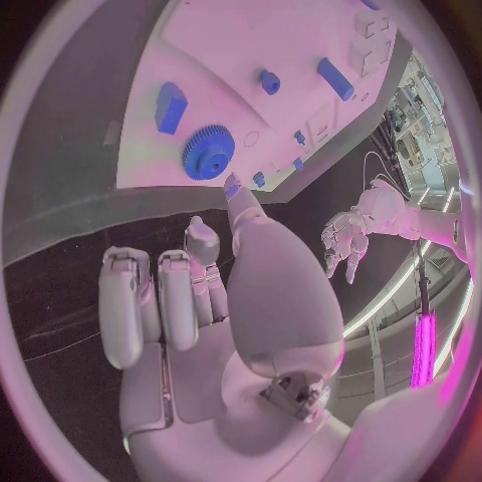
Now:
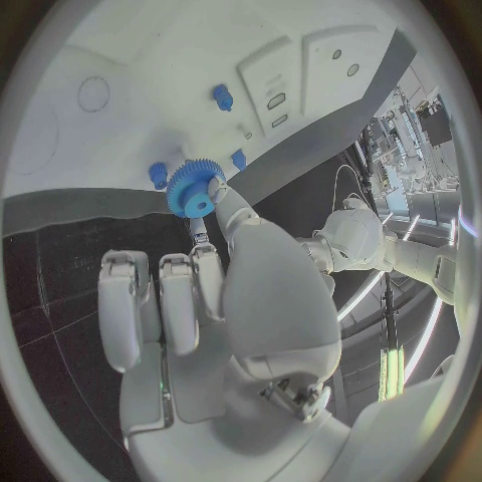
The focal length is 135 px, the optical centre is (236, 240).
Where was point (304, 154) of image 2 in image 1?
[337, 148]
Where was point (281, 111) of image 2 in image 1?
[323, 133]
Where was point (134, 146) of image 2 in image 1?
[253, 162]
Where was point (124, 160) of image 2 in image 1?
[244, 169]
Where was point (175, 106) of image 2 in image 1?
[277, 142]
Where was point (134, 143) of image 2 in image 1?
[253, 160]
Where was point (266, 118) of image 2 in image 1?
[315, 139]
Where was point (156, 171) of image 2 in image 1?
[258, 175]
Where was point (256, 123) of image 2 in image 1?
[309, 141]
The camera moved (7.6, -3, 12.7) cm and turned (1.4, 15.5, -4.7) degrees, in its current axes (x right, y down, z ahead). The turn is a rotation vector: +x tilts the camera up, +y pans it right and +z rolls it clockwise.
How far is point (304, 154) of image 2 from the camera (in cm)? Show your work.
Match in image 1: (337, 148)
Lens distortion: too large to triangulate
Depth by eye: about 33.7 cm
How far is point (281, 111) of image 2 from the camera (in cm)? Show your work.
Match in image 1: (323, 133)
Lens distortion: too large to triangulate
Depth by eye: about 14.1 cm
